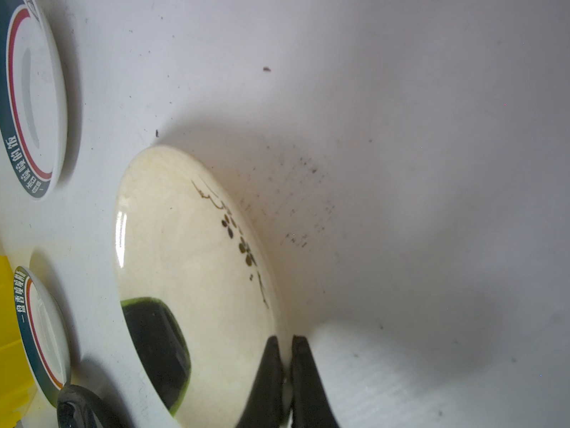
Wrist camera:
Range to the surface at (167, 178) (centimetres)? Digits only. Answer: 13.0
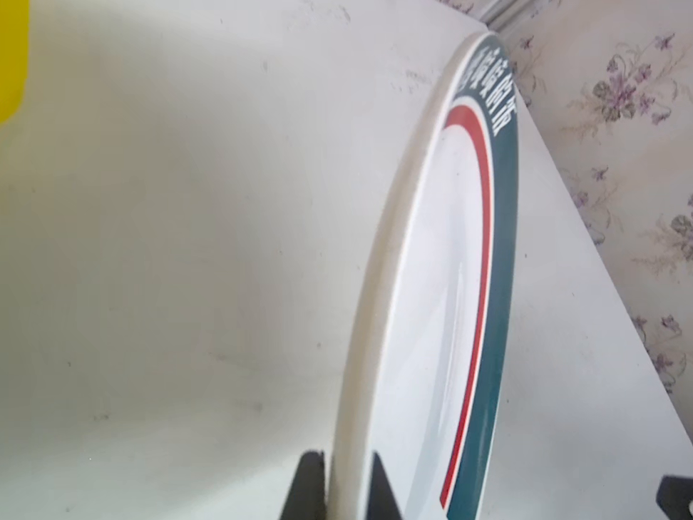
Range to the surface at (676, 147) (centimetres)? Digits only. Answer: 65.0
